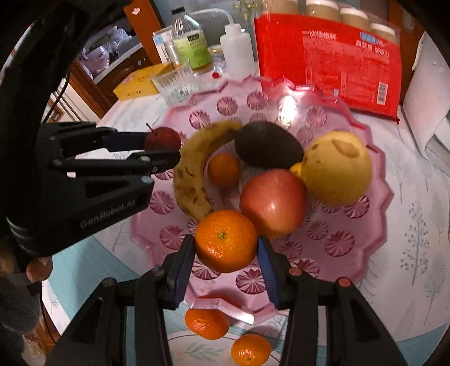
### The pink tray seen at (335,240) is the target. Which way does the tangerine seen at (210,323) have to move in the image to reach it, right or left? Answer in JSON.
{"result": "right"}

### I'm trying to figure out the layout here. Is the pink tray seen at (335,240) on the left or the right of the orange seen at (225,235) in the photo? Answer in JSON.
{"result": "right"}

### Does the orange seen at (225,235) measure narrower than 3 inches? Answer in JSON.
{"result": true}

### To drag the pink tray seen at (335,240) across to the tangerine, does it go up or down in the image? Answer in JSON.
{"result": "down"}

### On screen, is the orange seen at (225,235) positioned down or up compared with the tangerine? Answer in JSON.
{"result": "up"}

